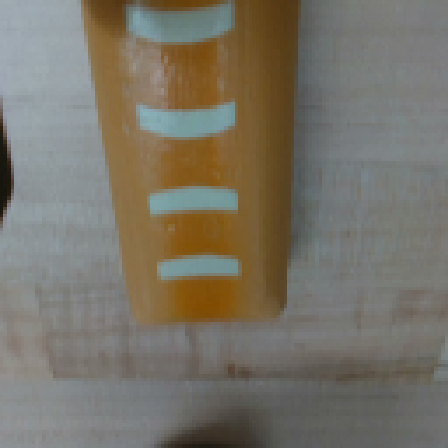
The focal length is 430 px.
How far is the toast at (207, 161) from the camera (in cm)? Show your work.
Physical size ≈ 4.1 cm
Edge pixels: (110, 161), (292, 161)
Size in the image = 292 - 110 = 182 px
Distance from the camera = focal length · physical size / size in the image = 430 · 4.1 / 182 = 9.7 cm
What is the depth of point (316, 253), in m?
0.13
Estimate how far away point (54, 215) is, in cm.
12.5
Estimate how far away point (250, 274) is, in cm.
10.5
